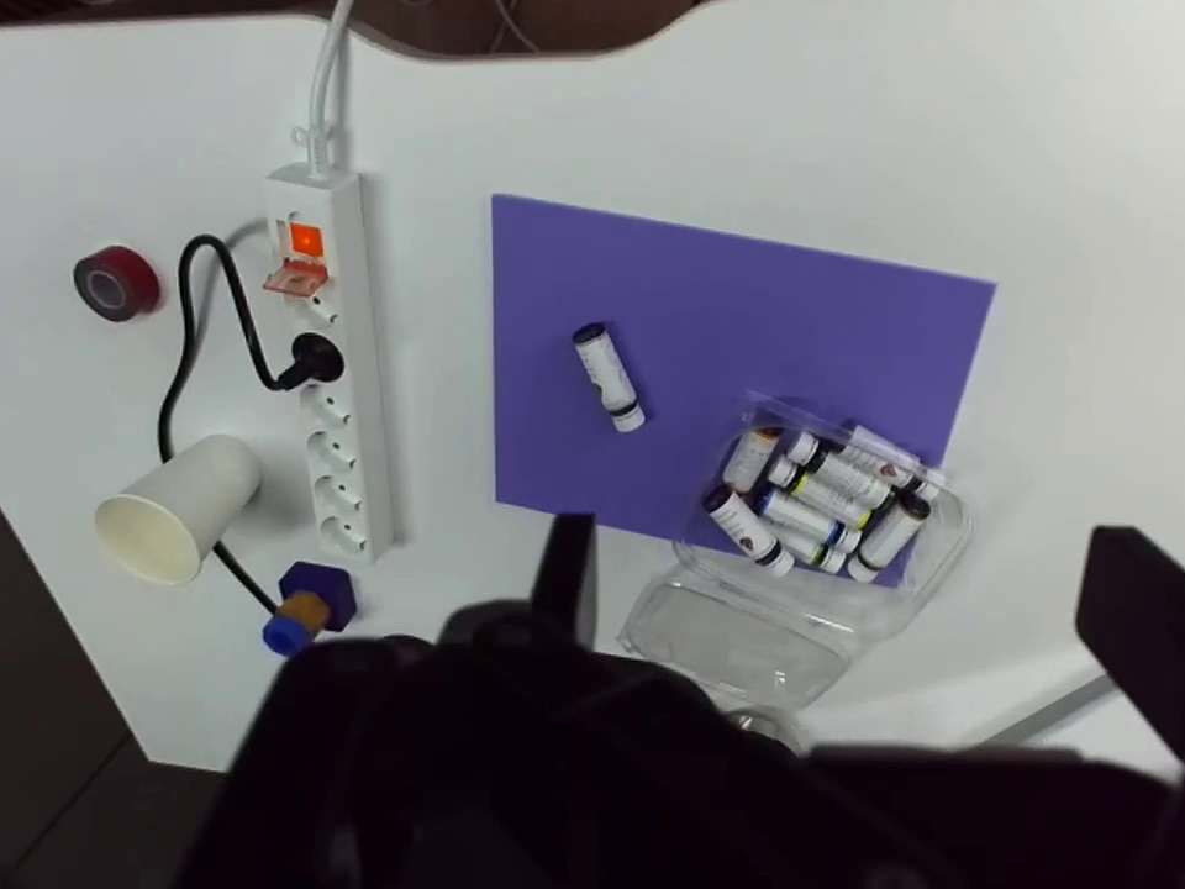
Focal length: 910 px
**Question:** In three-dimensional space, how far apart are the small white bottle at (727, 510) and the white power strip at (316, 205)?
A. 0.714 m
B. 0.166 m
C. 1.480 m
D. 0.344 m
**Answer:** D

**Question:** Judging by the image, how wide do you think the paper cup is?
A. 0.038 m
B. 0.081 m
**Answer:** B

